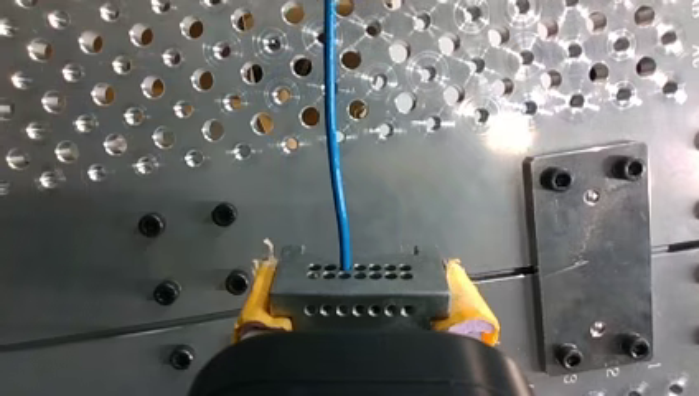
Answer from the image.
The distance between the lens and the black bolted plate at (589, 254) is 0.217 meters.
The depth of the point at (661, 84) minus the depth of the grey connector block at (360, 289) comes out to 0.098 meters.
The Euclidean distance from the grey connector block at (360, 289) to the black bolted plate at (589, 254) measures 0.147 meters.
A straight line from the point at (661, 84) to the point at (485, 134) would be 0.076 meters long.
